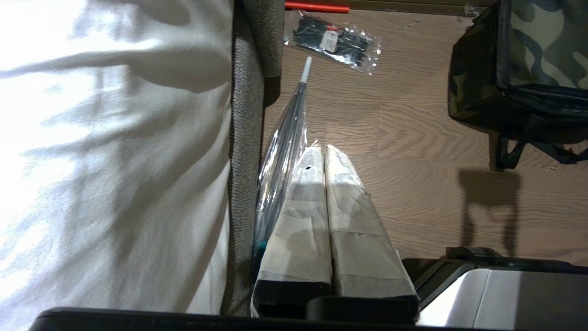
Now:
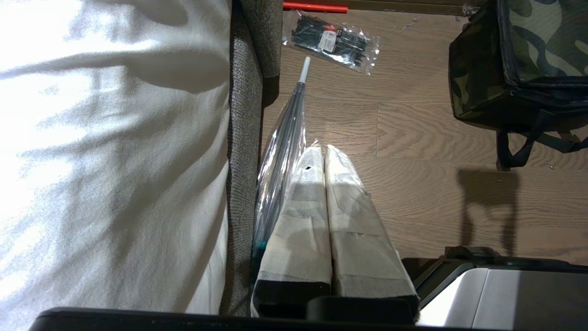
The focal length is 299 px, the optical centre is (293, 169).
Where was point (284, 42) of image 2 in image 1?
[285, 42]
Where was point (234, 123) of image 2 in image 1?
[236, 123]
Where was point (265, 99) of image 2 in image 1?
[266, 99]
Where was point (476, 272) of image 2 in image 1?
[477, 273]
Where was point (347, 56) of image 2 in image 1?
[349, 56]
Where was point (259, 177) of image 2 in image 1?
[260, 177]
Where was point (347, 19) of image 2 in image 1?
[348, 20]
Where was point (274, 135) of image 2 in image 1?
[276, 135]
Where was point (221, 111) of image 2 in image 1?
[222, 111]
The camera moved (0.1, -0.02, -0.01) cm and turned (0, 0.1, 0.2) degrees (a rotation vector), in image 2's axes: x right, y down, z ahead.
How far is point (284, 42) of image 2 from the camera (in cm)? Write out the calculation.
Same point in image 1: (285, 42)
Lens distortion: small
Corrected for the turn = (285, 42) rotated by (0, -0.1, -0.2) degrees = (284, 42)
Disparity in x = 284 - 284 = 0 px, too small to triangulate
Depth by eye ≈ 71.5 cm
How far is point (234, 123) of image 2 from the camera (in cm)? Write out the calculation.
Same point in image 1: (236, 123)
Lens distortion: small
Corrected for the turn = (236, 123) rotated by (0, -0.1, -0.2) degrees = (235, 123)
Disparity in x = 235 - 234 = 1 px, too small to triangulate
Depth by eye ≈ 36.4 cm
